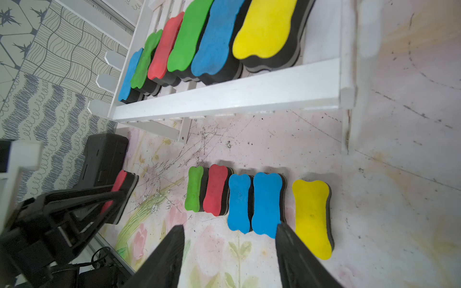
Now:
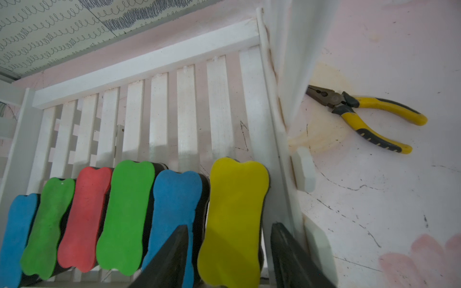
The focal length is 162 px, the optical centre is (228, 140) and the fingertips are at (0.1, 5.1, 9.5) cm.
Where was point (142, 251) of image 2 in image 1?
[194, 51]
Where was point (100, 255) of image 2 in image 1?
[168, 64]
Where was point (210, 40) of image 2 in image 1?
out of view
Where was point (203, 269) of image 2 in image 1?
[237, 47]
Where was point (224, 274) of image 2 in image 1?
[254, 44]
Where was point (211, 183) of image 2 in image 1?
out of view
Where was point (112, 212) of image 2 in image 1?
[180, 36]
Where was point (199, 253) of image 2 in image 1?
[236, 37]
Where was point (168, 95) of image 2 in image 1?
out of view
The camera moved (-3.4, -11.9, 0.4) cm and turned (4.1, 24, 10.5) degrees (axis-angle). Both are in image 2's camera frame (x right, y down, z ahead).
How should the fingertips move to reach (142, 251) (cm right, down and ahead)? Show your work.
Same point in image 1: (194, 51)
Lens distortion: small
Corrected for the turn = (194, 51) rotated by (-4.1, -24, -10.5) degrees = (95, 63)
Shift in y = 63 - 251 = -188 px
Pixels from centre = 63 - 140 = -77 px
Depth = (focal length * move down - pixels from centre * move ahead) / shift = (162 * (-11.9) - (-77) * 0.4) / (-188) = (-1927.8 - (-30.8)) / (-188) = -1897 / (-188) = 10.1 cm
Right of the camera: about -5.4 cm
Down from the camera: about 6.5 cm
From the fingertips = (right, down, depth) - fingertips = (-5.4, 6.5, 10.1) - (0.1, 5.1, 9.5) = (-5.5, 1.4, 0.6) cm
Is that point where the fingertips would close? no
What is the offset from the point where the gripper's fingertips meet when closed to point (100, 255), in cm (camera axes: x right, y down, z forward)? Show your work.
Same point in image 1: (168, 64)
Lens distortion: small
Corrected for the turn = (168, 64) rotated by (-4.1, -24, -10.5) degrees = (56, 79)
Shift in y = 79 - 255 = -176 px
Pixels from centre = 79 - 140 = -61 px
Depth = (focal length * move down - pixels from centre * move ahead) / shift = (162 * (-11.9) - (-61) * 0.4) / (-176) = (-1927.8 - (-24.4)) / (-176) = -1903.4 / (-176) = 10.8 cm
Right of the camera: about -8.6 cm
Down from the camera: about 7.1 cm
From the fingertips = (right, down, depth) - fingertips = (-8.6, 7.1, 10.8) - (0.1, 5.1, 9.5) = (-8.7, 2.0, 1.3) cm
Is that point where the fingertips would close? no
